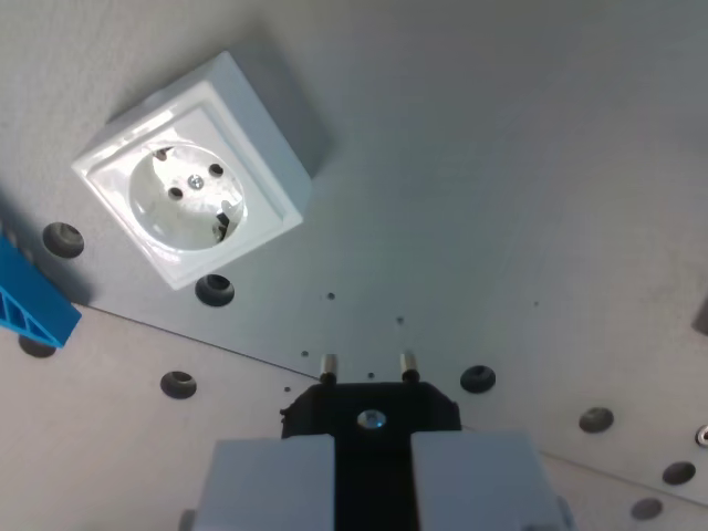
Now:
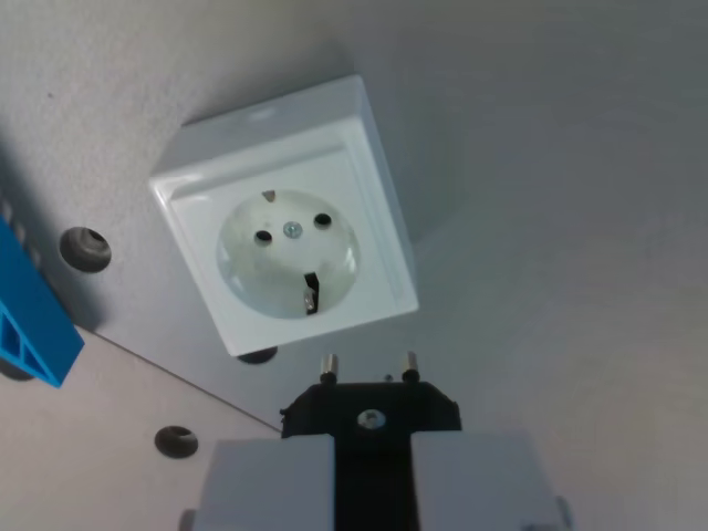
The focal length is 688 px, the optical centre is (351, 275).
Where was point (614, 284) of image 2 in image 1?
[488, 175]
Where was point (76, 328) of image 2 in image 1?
[73, 304]
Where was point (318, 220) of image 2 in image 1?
[213, 170]
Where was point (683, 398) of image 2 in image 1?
[583, 261]
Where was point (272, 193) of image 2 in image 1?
[162, 153]
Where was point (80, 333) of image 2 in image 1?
[76, 308]
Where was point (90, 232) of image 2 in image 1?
[66, 227]
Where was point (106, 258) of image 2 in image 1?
[82, 244]
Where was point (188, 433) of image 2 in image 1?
[188, 378]
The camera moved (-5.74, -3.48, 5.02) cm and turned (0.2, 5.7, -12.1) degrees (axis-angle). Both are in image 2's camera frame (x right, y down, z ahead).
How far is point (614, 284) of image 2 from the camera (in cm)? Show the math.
Same point in image 1: (488, 175)
Lens distortion: small
Without the rotation = (488, 175) rotated by (-0.2, -5.7, 12.1) degrees = (436, 202)
Disparity in x = 436 - 614 = -178 px
Pixels from centre = 436 - 351 = 85 px
Depth = (focal length * move right - pixels from centre * move ahead) / disparity = (688 * (-5.74) - 85 * 5.02) / (-178) = (-3949.12 - 426.7) / (-178) = -4375.82 / (-178) = 24.6 cm
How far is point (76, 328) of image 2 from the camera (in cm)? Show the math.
Same point in image 1: (73, 304)
Lens distortion: small
Without the rotation = (73, 304) rotated by (-0.2, -5.7, 12.1) degrees = (-10, 239)
Disparity in y = 239 - 328 = -89 px
Pixels from centre = 239 - 275 = -36 px
Depth = (focal length * move down - pixels from centre * move ahead) / disparity = (688 * (-3.48) - (-36) * 5.02) / (-89) = (-2394.24 - (-180.72)) / (-89) = -2213.52 / (-89) = 24.9 cm
